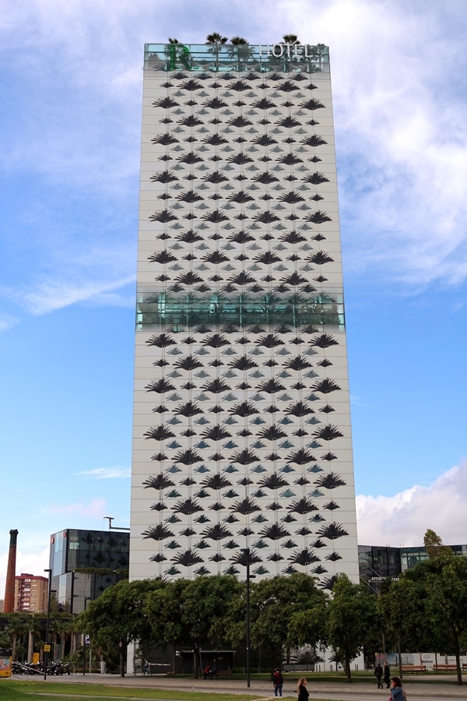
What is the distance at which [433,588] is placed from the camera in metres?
49.8

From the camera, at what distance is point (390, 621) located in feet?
169

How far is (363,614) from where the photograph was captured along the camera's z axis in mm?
54562

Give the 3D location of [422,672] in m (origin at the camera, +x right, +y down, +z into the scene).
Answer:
(17.84, 30.41, 74.44)

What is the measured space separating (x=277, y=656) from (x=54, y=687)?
2047cm

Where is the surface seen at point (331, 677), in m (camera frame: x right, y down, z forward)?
(7.83, 26.17, 63.12)

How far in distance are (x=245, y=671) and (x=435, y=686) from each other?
2766 centimetres

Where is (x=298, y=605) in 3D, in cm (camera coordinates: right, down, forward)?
(493, 1933, 5972)

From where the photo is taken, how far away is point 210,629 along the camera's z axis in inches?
2475

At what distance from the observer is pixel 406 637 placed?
177 feet

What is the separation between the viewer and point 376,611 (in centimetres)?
5375

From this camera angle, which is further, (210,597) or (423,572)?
(210,597)

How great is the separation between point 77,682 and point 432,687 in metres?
26.6

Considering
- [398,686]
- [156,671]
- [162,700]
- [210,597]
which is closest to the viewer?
[398,686]

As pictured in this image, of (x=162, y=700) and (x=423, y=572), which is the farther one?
(x=423, y=572)

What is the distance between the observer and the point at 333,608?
5484 centimetres

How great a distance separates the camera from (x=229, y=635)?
61.1 m

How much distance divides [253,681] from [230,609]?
5.84m

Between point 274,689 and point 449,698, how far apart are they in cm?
955

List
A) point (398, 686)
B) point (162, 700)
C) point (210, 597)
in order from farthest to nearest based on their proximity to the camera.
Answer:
point (210, 597) → point (162, 700) → point (398, 686)

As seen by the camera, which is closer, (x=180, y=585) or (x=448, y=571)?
(x=448, y=571)

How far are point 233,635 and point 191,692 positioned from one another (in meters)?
14.4

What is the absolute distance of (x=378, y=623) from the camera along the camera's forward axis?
5456 centimetres
